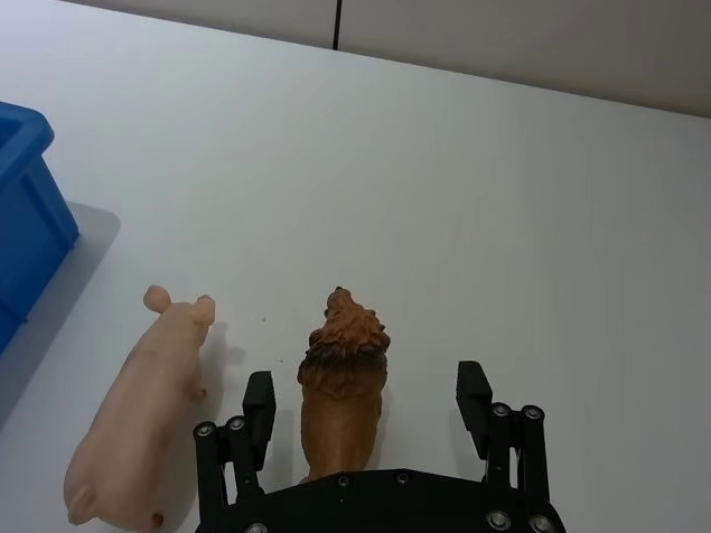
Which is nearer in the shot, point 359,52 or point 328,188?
point 328,188

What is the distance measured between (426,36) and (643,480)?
37.4 centimetres

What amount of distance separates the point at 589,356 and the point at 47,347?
0.916 feet

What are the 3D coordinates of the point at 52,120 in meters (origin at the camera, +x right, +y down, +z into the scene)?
(-0.214, -0.103, 0.307)

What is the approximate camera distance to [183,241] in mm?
256

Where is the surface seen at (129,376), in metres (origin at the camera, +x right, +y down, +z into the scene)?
(-0.081, 0.040, 0.157)

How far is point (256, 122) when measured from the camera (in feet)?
1.090

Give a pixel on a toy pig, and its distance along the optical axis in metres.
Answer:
[142,418], 0.148 metres

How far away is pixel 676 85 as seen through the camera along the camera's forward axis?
40.8 cm

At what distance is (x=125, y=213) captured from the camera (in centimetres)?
26.4

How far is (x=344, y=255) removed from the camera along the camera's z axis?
265 mm

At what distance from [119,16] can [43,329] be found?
1.052 ft

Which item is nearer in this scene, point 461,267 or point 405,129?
point 461,267

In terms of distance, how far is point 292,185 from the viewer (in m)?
0.296

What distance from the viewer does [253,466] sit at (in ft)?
0.434

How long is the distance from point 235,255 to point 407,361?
0.114 m

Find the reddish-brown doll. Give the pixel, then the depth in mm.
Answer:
(344,390), 160 mm

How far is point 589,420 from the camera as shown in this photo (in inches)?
8.68

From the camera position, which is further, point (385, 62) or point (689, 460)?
point (385, 62)
